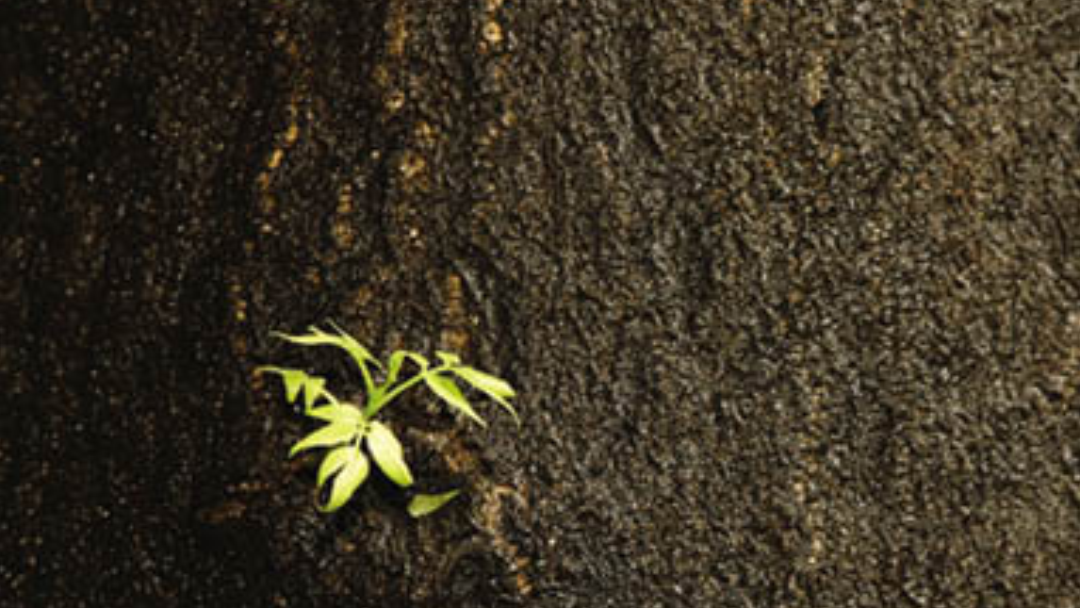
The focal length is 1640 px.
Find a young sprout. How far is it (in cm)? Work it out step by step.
Pixel: (363, 425)
Opposite edges: (292, 445), (515, 391)
Size in pixels = √((515 − 292)² + (445 − 391)²) = 229 px
Actual size ≈ 8.5 cm
Depth = focal length × actual size / size in pixels = 1640 × 8.5 / 229 = 60.9 cm
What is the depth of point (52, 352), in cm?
64.6
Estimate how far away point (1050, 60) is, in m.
0.622
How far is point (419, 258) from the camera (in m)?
0.620
